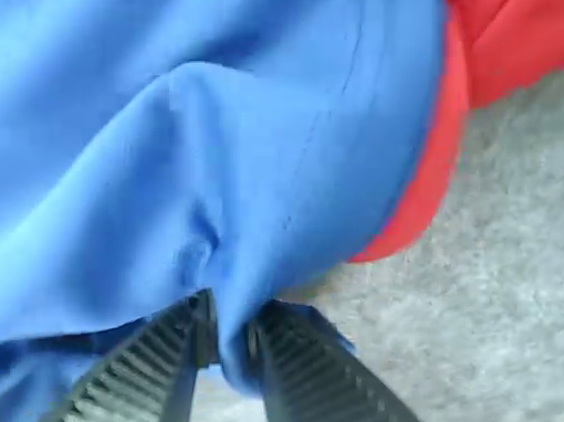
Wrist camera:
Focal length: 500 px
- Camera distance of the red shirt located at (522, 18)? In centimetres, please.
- 11.5cm
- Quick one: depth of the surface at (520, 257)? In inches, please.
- 6.6in
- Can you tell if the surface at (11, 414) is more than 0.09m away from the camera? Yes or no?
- yes
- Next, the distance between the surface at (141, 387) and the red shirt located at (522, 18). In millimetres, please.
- 112mm
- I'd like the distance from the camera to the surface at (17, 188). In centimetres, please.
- 14.0cm
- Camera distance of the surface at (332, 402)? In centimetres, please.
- 9.1cm
